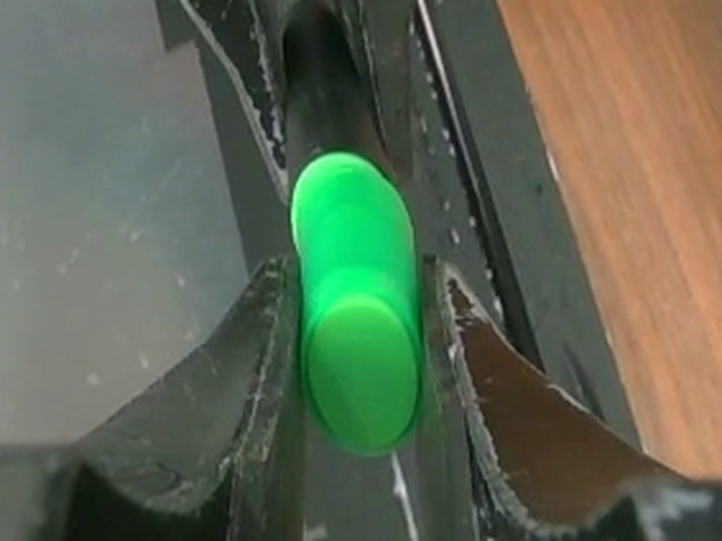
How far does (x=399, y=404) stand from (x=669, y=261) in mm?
278

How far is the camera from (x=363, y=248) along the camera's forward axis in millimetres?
130

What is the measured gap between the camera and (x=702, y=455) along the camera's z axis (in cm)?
37.5

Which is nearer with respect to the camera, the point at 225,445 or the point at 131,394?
the point at 225,445

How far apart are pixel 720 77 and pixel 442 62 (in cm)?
11.6

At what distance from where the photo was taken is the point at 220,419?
0.087 m

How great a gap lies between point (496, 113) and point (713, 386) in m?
0.137

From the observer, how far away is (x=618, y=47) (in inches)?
15.39

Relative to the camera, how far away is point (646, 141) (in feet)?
1.265

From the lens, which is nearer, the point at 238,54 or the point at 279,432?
the point at 279,432

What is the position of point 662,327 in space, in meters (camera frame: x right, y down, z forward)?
(0.114, 0.021, 0.382)

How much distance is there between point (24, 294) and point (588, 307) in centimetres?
29.5

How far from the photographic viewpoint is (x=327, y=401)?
0.127 meters

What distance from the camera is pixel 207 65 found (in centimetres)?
47.7

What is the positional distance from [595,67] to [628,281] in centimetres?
8.6

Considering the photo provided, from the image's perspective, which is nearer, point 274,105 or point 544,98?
point 274,105

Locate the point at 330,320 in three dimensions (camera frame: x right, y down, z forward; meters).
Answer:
(-0.004, 0.006, 0.121)

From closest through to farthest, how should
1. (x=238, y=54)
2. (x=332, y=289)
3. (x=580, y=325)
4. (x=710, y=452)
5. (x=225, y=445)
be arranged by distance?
1. (x=225, y=445)
2. (x=332, y=289)
3. (x=238, y=54)
4. (x=710, y=452)
5. (x=580, y=325)

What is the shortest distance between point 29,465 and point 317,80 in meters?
0.138

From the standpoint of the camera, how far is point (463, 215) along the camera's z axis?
16.55 inches

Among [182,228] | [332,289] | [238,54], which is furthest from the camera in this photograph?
[182,228]

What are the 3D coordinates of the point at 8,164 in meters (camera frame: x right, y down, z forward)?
(-0.189, -0.057, 0.538)

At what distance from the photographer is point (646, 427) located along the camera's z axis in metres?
0.385
